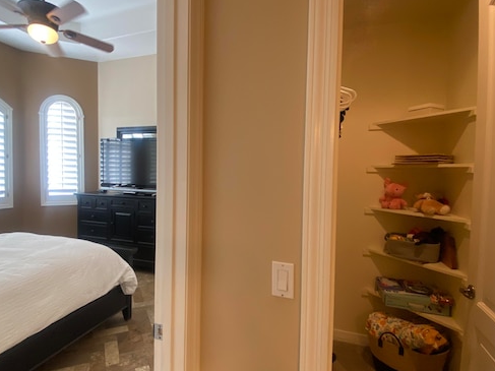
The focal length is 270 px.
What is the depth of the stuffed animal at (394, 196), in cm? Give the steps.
Opposite edges: (388, 178), (388, 209)
Physical size ~ 22.9 cm
Size in pixels = 209 - 178 = 31 px
Distance from the camera = focal length * physical size / size in pixels = 270 * 22.9 / 31 = 199.5 cm
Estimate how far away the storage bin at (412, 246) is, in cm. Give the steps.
Opposite edges: (384, 242), (440, 255)
Physical size ~ 39.2 cm
Size in pixels = sqrt((440 - 384)**2 + (255 - 242)**2) = 57 px
Distance from the camera = focal length * physical size / size in pixels = 270 * 39.2 / 57 = 185.7 cm
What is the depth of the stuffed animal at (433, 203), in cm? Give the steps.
Opposite edges: (417, 196), (450, 212)
Physical size ~ 24.1 cm
Size in pixels = sqrt((450 - 417)**2 + (212 - 196)**2) = 37 px
Distance from the camera = focal length * physical size / size in pixels = 270 * 24.1 / 37 = 175.9 cm
